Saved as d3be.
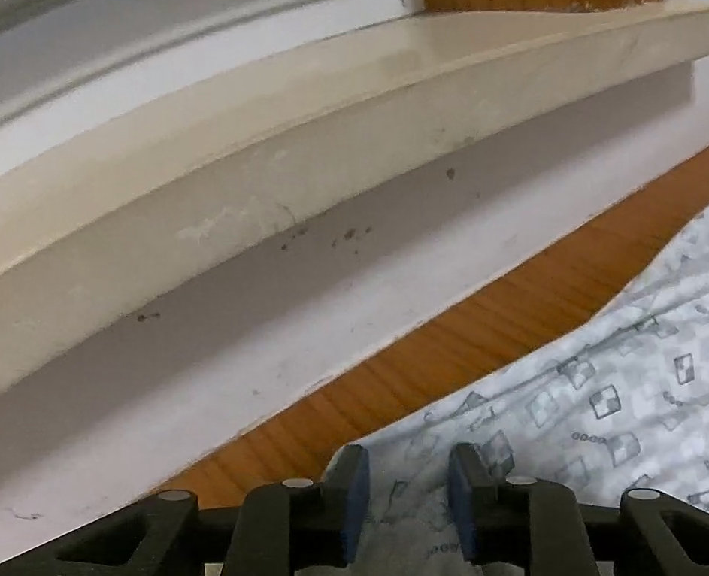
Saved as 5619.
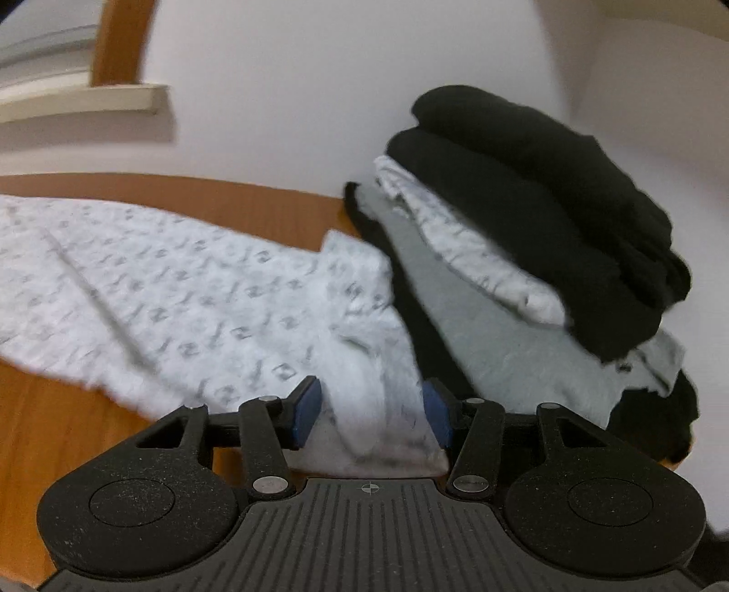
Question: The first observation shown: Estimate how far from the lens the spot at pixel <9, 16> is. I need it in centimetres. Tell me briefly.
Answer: Close to 16.8 cm.

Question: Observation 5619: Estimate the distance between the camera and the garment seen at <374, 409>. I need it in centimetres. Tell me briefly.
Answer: I'd say 13.4 cm.

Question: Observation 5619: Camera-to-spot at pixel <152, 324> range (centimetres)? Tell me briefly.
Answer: Looks like 16.1 cm.

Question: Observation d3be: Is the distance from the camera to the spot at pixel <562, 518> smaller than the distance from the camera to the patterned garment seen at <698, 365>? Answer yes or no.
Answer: yes

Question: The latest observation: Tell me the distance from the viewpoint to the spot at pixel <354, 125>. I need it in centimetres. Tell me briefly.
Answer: That's 35.7 cm.

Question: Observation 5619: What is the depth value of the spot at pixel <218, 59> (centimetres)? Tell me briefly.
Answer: Depth: 27.8 cm.

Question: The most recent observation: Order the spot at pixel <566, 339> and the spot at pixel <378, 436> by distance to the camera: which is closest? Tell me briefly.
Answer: The spot at pixel <378, 436> is closer.

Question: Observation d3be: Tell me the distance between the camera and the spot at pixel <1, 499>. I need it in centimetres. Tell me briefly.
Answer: It's roughly 15.8 cm from the lens.

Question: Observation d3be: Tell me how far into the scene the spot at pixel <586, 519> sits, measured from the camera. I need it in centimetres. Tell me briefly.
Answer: The camera is 8.5 cm from the spot at pixel <586, 519>.

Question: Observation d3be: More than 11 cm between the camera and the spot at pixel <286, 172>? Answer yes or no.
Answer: yes

